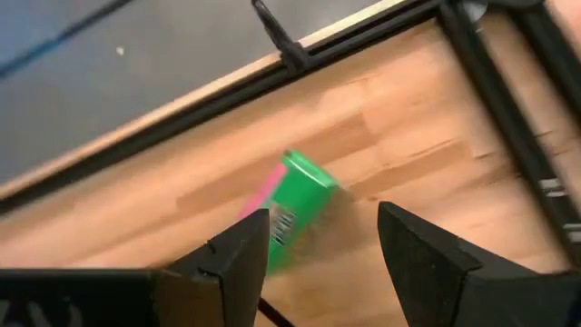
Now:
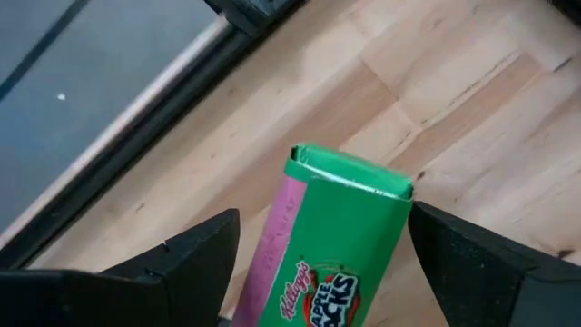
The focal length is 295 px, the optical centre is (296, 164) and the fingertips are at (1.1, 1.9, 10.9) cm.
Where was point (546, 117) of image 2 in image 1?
[461, 187]
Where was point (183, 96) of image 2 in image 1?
[229, 100]
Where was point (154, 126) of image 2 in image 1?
[205, 112]
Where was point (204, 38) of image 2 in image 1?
[257, 65]
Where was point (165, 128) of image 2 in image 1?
[211, 116]
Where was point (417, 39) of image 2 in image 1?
[399, 109]
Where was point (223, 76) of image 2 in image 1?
[265, 93]
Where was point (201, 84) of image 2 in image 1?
[244, 95]
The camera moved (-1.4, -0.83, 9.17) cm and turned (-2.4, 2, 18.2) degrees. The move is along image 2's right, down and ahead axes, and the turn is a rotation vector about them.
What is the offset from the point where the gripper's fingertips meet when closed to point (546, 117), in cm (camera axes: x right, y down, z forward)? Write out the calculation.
In image 1: (461, 187)
Lens distortion: small
Without the rotation = (461, 187) rotated by (2.4, -2, -18.2) degrees = (445, 124)
Shift in x = 445 - 546 = -101 px
Pixels from centre = 445 - 296 = 149 px
Depth = (focal length * move right - pixels from centre * move ahead) / shift = (295 * (-1.4) - 149 * 9.17) / (-101) = (-413 - 1366.33) / (-101) = -1779.33 / (-101) = 17.6 cm
Right of the camera ≈ 15.2 cm
Down from the camera ≈ -2.8 cm
From the fingertips = (right, down, depth) - fingertips = (15.2, -2.8, 17.6) - (1.1, 1.9, 10.9) = (14.1, -4.7, 6.7) cm
Would the fingertips close on that exact spot? no
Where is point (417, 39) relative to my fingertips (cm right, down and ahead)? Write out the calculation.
In image 1: (399, 109)
Lens distortion: small
Without the rotation = (399, 109) rotated by (2.4, -2, -18.2) degrees = (365, 69)
Shift in x = 365 - 417 = -52 px
Pixels from centre = 365 - 296 = 69 px
Depth = (focal length * move right - pixels from centre * move ahead) / shift = (295 * (-1.4) - 69 * 9.17) / (-52) = (-413 - 632.73) / (-52) = -1045.73 / (-52) = 20.1 cm
Right of the camera = (x - centre x) * depth / focal length = (417 - 296) * 20.1 / 295 = 8.2 cm
Down from the camera = (y - centre y) * depth / focal length = (39 - 164) * 20.1 / 295 = -8.5 cm
From the fingertips = (right, down, depth) - fingertips = (8.2, -8.5, 20.1) - (1.1, 1.9, 10.9) = (7.1, -10.4, 9.2) cm
Would the fingertips close on that exact spot? no
